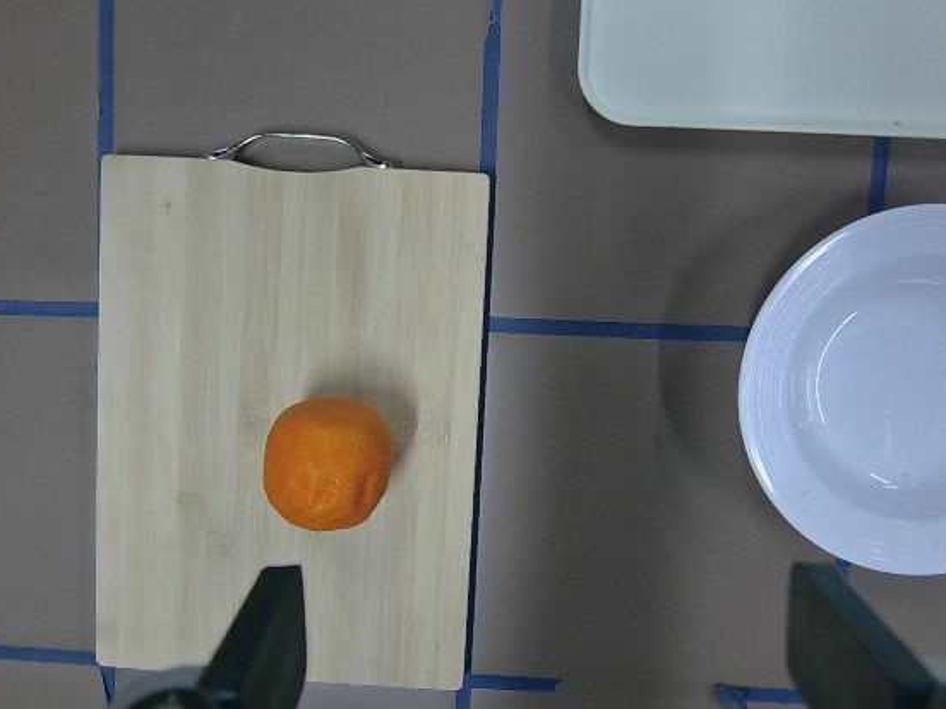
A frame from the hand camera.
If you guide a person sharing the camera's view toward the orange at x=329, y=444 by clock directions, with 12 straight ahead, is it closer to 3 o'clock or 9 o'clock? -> 9 o'clock
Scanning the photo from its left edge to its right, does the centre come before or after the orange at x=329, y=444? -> after
